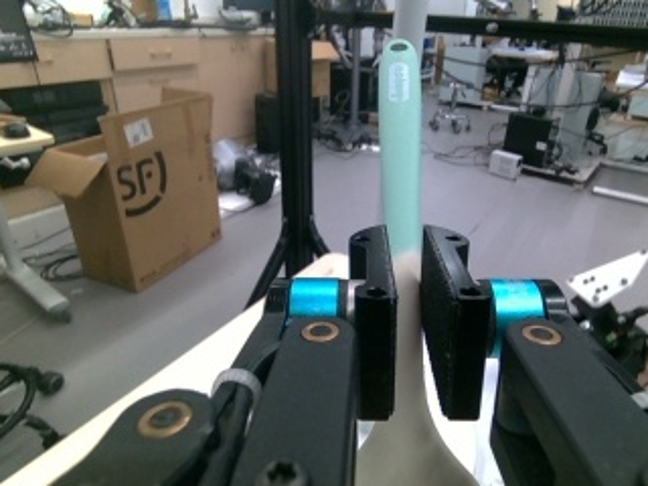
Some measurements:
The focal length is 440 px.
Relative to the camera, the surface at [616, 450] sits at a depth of 1.8 in.
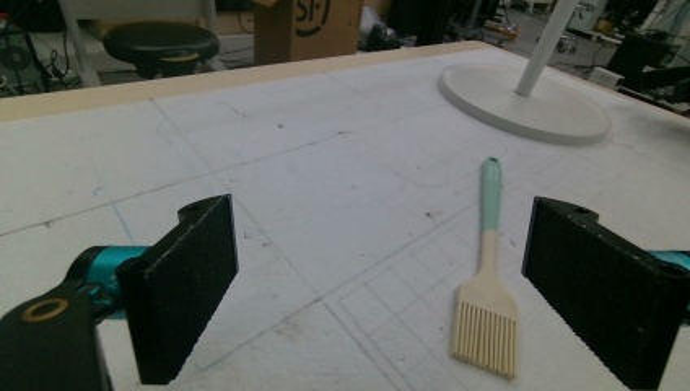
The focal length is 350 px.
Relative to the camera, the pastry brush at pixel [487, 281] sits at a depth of 8.1 in.
